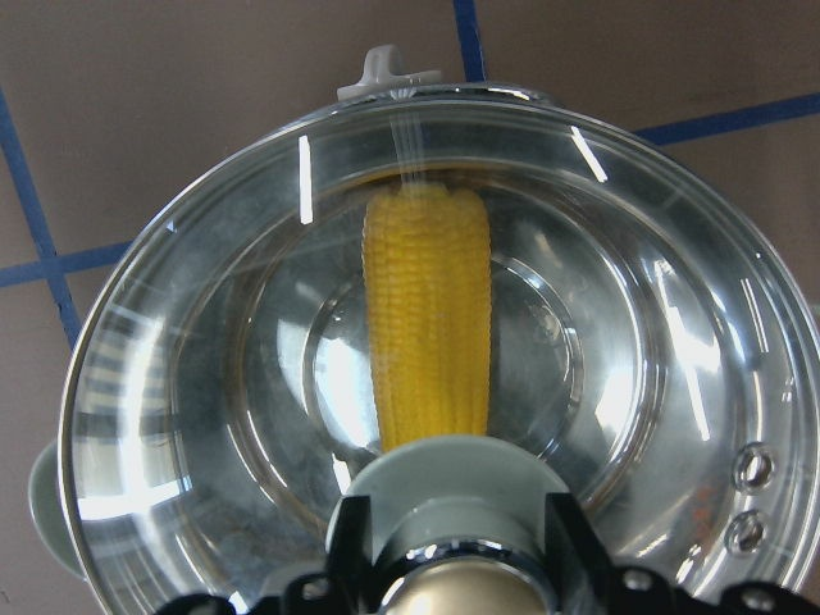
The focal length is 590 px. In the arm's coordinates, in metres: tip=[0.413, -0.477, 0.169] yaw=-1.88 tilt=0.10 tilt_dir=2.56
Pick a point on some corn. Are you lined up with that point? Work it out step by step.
Corn: at (426, 250)
Spot straight below the gripper: (457, 526)
Offset right in the picture: about -0.009 m
Offset up in the picture: about 0.067 m
Picture right, in the arm's axes = (cos(yaw), sin(yaw)) = (cos(-1.88), sin(-1.88)) = (-0.304, -0.953)
Picture up, in the arm's axes = (-sin(yaw), cos(yaw)) = (0.953, -0.304)
Move = offset right * picture right + offset up * picture up = -0.009 * (-0.304, -0.953) + 0.067 * (0.953, -0.304) = (0.067, -0.012) m
New position = tip + move = (0.413, -0.477) + (0.067, -0.012) = (0.480, -0.489) m
Length of the move = sqrt(0.067^2 + (-0.012)^2) = 0.068 m
Lined up (within 0.02 m)? 0.068 >= 0.02, so no
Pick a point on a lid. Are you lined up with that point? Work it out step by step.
Lid: at (654, 349)
Spot straight below the gripper: (457, 526)
Offset right in the picture: about 0.091 m
Offset up in the picture: about 0.018 m
Picture right, in the arm's axes = (cos(yaw), sin(yaw)) = (cos(-1.88), sin(-1.88)) = (-0.304, -0.953)
Picture up, in the arm's axes = (-sin(yaw), cos(yaw)) = (0.953, -0.304)
Move = offset right * picture right + offset up * picture up = 0.091 * (-0.304, -0.953) + 0.018 * (0.953, -0.304) = (-0.011, -0.092) m
New position = tip + move = (0.413, -0.477) + (-0.011, -0.092) = (0.402, -0.569) m
Length of the move = sqrt((-0.011)^2 + (-0.092)^2) = 0.093 m
Lined up (within 0.02 m)? 0.093 >= 0.02, so no
